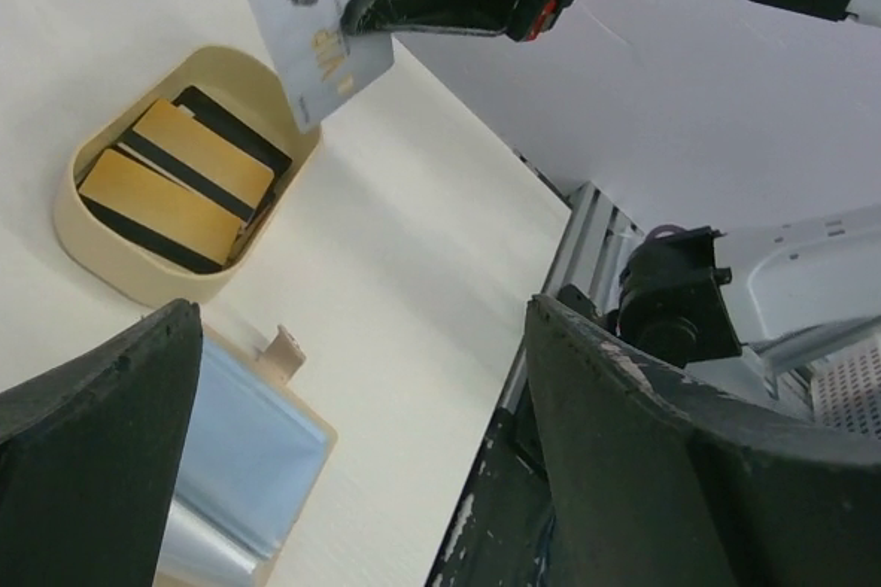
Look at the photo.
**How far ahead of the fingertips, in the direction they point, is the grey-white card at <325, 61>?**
5.2 in in the pointing direction.

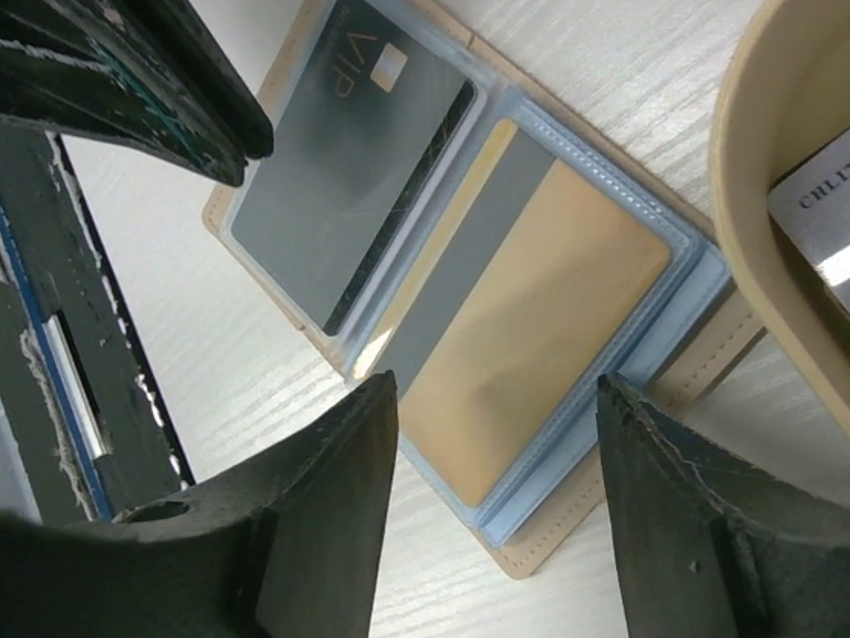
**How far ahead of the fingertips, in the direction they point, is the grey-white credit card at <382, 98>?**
3.0 in in the pointing direction.

